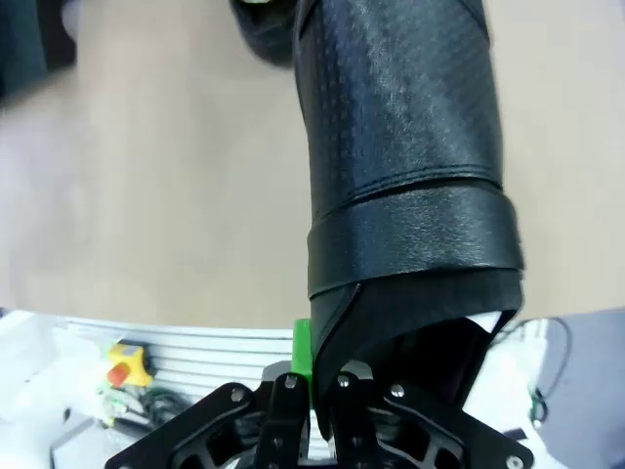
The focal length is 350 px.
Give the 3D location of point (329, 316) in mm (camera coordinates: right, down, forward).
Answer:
(5, 21, 98)

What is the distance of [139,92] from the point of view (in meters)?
0.376

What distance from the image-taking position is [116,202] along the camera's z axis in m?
0.421

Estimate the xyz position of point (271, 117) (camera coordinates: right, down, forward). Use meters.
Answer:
(-0.042, -0.132, 0.362)

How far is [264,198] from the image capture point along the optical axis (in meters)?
0.387

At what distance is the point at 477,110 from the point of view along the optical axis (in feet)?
0.296

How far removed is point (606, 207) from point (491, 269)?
391 millimetres

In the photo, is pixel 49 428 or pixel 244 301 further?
pixel 49 428

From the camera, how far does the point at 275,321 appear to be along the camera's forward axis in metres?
0.427

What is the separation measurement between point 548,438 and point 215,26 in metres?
2.172

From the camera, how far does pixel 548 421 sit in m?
1.368

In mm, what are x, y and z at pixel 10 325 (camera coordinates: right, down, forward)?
(-640, 179, 543)

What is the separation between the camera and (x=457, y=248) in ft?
0.270

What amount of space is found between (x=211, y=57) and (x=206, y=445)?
385 millimetres

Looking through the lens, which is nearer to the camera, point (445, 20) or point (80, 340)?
point (445, 20)

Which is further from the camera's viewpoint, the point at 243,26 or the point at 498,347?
the point at 498,347

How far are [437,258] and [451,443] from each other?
0.161 ft

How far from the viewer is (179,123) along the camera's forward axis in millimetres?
379

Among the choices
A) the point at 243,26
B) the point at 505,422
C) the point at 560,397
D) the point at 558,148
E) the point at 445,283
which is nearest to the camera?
the point at 445,283

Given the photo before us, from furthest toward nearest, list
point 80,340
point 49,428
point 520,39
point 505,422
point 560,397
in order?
point 560,397
point 80,340
point 49,428
point 505,422
point 520,39

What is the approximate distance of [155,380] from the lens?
67.4 cm

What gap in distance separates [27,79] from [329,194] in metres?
0.498

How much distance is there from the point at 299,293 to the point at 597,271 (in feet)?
1.241
